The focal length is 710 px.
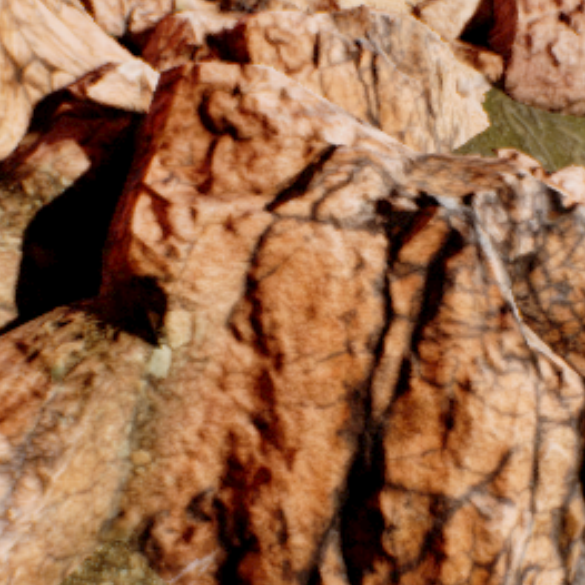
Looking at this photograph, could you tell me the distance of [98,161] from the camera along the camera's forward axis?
13598mm

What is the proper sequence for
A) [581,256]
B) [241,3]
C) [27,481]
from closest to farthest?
[27,481]
[581,256]
[241,3]

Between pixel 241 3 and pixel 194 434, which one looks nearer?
pixel 194 434

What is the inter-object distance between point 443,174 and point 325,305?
138 inches

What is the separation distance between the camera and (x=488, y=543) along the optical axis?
31.4 ft

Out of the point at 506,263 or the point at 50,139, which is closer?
the point at 506,263

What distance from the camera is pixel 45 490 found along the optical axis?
9.41 m

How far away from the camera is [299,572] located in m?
9.92

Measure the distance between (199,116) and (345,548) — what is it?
7.55 meters

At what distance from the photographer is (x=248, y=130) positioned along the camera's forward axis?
12.4 metres

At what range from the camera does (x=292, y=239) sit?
10932 millimetres

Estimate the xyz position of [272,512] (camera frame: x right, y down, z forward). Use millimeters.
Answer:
(-235, 3154, 10156)

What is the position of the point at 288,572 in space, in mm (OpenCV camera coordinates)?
(-17, 3948, 9943)

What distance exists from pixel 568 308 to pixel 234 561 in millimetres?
6481

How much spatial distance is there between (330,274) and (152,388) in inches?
121

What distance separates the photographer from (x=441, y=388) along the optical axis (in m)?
10.1

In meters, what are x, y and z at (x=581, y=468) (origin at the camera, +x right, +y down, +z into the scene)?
(4.39, 2.66, 10.21)

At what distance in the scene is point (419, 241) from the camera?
10.7 metres

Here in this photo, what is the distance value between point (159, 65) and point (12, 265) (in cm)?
776

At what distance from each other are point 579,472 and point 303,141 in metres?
6.93

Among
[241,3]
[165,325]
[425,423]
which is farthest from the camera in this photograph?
[241,3]

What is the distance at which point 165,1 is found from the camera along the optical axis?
19.6 meters
